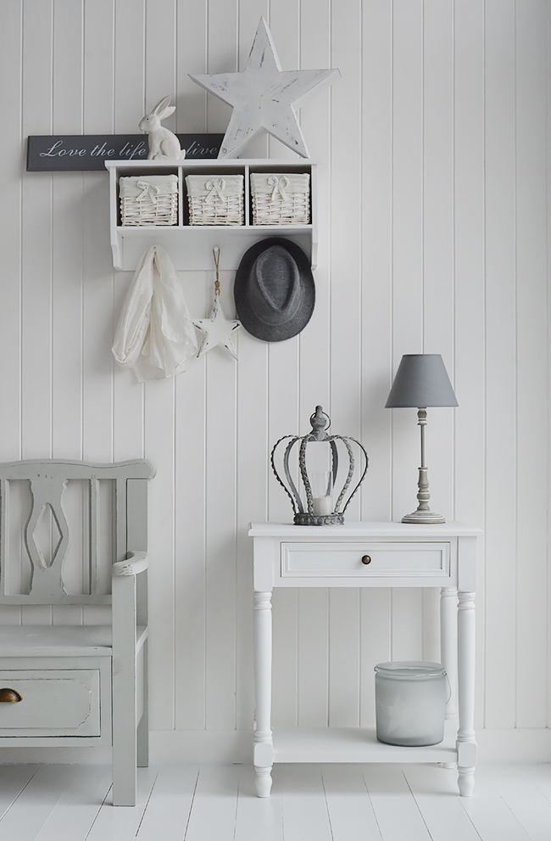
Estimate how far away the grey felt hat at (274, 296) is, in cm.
257.8
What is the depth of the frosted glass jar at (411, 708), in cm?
231.8
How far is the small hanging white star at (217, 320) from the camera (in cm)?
258.6
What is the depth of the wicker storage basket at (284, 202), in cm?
242.0
